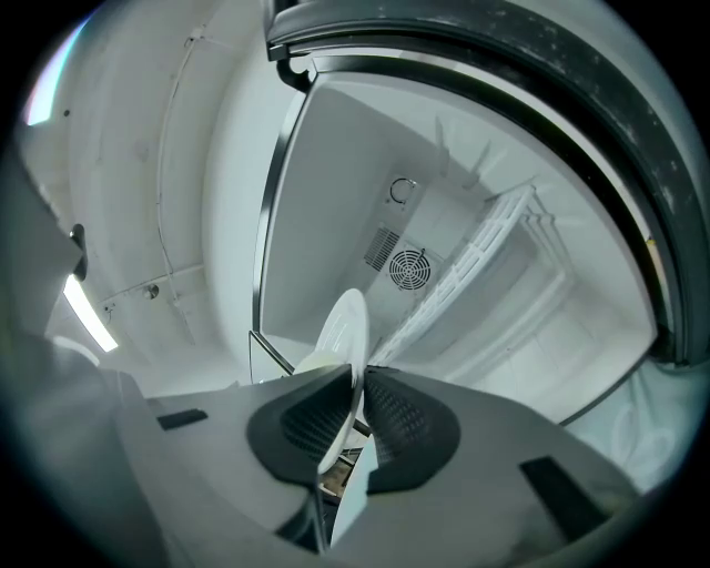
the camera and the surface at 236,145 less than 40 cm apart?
no
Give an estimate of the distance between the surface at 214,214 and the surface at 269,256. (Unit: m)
1.699 m
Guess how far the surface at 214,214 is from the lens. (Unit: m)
1.239 m
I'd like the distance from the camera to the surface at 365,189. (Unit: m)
0.261 m
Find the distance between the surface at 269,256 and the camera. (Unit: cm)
19.3 cm
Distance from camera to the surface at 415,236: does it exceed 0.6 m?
no
